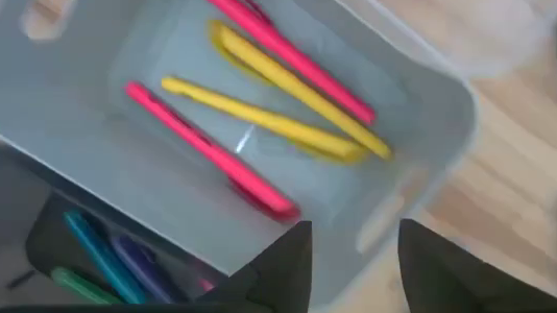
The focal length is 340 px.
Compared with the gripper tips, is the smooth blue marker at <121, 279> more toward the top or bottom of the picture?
bottom
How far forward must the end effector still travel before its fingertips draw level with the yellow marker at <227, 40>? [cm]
12.6 cm
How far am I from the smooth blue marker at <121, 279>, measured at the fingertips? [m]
0.217 m
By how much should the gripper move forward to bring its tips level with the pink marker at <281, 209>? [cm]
11.3 cm
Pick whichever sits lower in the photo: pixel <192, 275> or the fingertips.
pixel <192, 275>
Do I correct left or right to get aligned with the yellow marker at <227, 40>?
left
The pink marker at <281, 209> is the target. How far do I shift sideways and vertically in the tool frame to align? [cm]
left by 4.2 cm, down by 4.7 cm
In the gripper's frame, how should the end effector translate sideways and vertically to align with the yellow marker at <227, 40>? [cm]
left by 7.2 cm, up by 6.1 cm
